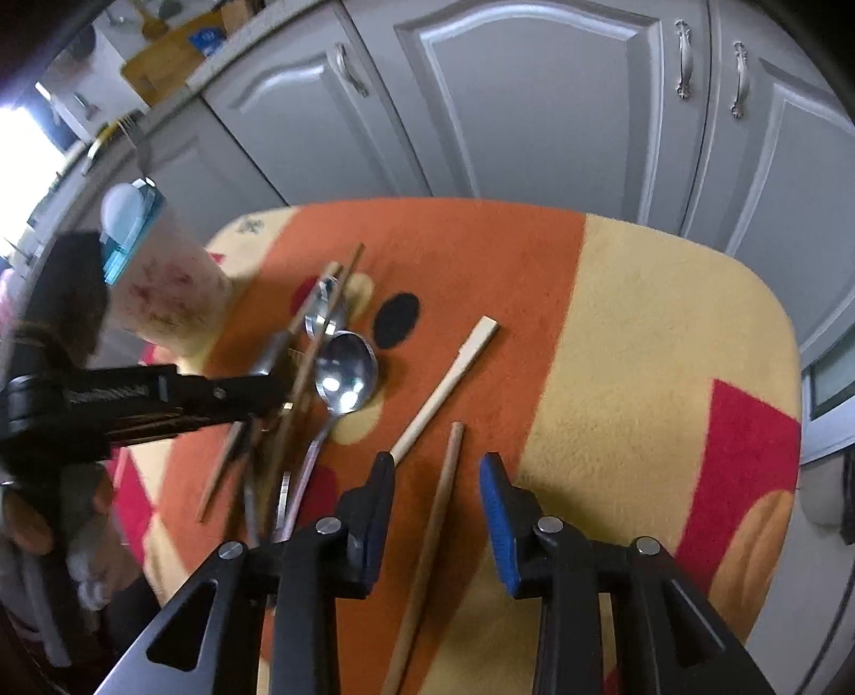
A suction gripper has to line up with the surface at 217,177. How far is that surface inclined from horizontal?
89 degrees.

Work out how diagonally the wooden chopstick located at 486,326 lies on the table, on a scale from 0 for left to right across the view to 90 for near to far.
51 degrees.

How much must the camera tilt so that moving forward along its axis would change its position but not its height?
57 degrees.

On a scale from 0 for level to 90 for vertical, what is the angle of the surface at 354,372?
23 degrees.

